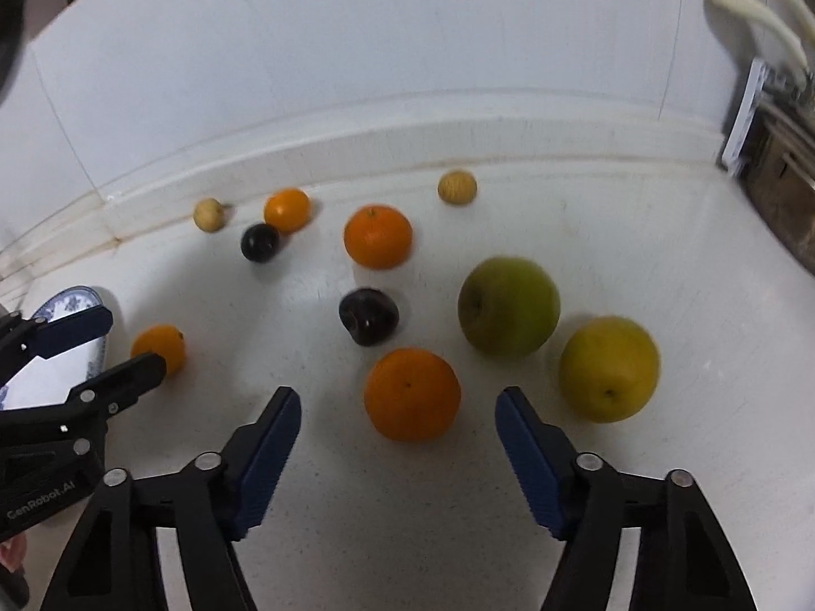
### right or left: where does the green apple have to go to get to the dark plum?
left

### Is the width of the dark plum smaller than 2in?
Yes

